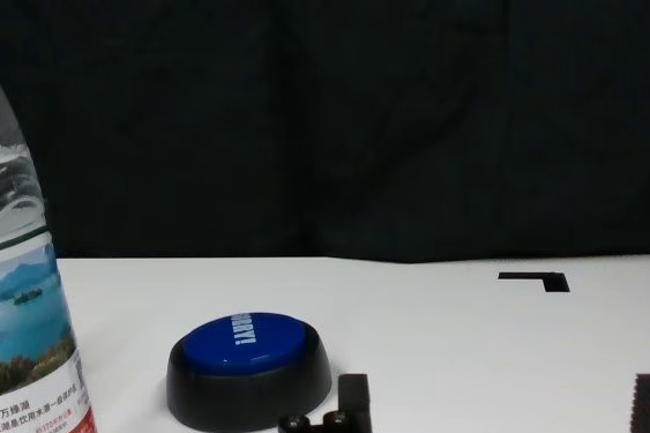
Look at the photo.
Q1. What's the range from the camera to the button?
A1. Around 33.7 centimetres.

Q2. Can the hand, opened 20 centimetres, get around the button?
A2. Yes.

Q3. For the log: distance between the bottle @ x=13, y=345 and the button @ x=246, y=363?
A3. Around 12.9 centimetres.

Q4. Looking at this photo, what's the depth of the bottle?
A4. Around 22.4 centimetres.

